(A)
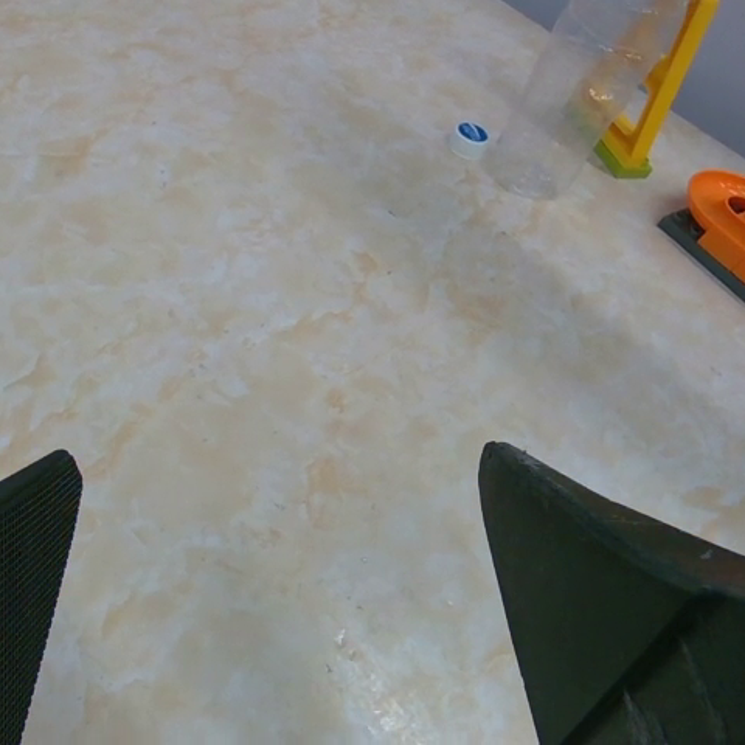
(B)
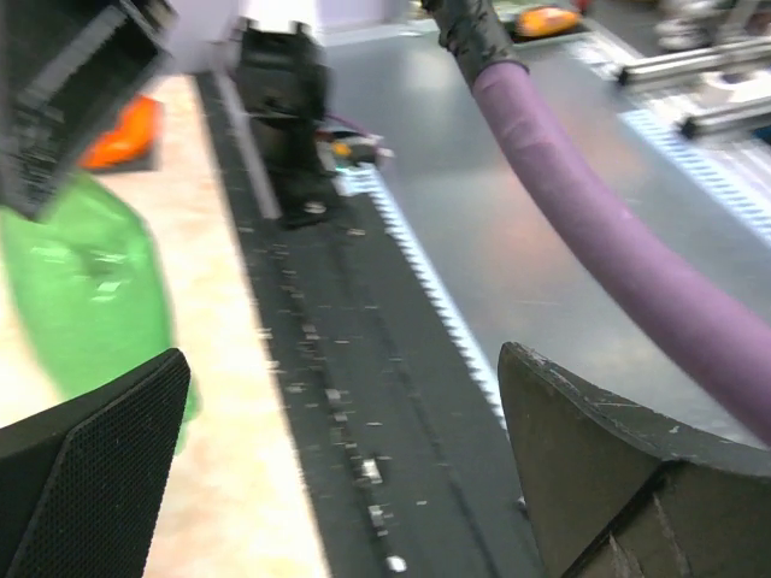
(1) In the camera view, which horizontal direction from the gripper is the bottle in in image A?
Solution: Right
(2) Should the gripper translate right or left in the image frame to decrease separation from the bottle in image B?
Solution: Left
